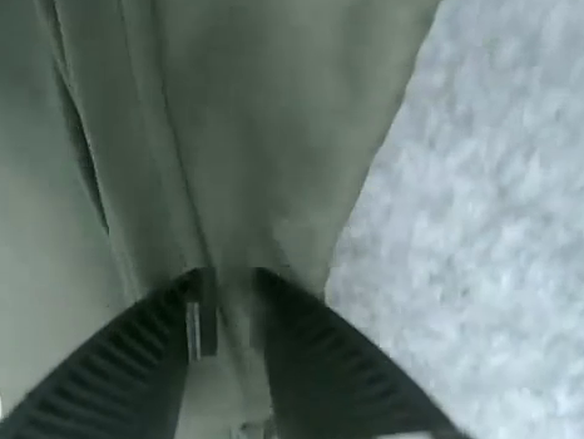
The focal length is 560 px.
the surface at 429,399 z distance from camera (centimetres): 9.3
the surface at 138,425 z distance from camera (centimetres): 9.1
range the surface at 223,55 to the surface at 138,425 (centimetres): 7.8
